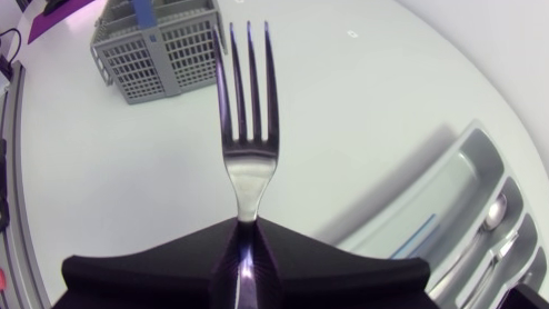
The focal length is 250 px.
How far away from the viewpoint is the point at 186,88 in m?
0.31

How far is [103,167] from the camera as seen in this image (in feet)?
0.87

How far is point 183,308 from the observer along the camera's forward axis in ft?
0.13

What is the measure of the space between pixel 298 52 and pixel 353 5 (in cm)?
24.2

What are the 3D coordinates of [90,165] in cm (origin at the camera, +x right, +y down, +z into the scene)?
(-23.7, 1.4, 26.5)

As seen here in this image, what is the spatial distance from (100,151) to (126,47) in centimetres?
14.2

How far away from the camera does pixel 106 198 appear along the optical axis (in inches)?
9.75

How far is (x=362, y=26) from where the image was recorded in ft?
1.41

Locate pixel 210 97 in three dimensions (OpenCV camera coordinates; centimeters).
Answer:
(-8.4, -7.6, 32.2)

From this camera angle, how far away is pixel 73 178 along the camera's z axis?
0.25 m

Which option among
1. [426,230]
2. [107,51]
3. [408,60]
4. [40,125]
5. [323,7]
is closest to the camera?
[107,51]

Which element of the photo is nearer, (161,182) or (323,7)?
(161,182)

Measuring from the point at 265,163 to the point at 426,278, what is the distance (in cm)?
8.3

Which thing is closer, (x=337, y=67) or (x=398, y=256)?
(x=398, y=256)

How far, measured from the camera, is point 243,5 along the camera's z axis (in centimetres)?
43.7

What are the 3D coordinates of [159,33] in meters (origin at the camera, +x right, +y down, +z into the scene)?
(-0.117, -0.127, 0.222)

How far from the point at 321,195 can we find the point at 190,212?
141 millimetres

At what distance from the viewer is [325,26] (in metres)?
0.42

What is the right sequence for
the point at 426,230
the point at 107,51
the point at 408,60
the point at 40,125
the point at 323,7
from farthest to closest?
the point at 323,7 > the point at 408,60 > the point at 40,125 > the point at 426,230 > the point at 107,51

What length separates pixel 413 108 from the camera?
339mm

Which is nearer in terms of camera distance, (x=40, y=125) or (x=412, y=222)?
(x=412, y=222)

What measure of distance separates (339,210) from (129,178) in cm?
24.3

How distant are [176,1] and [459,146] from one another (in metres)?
0.45
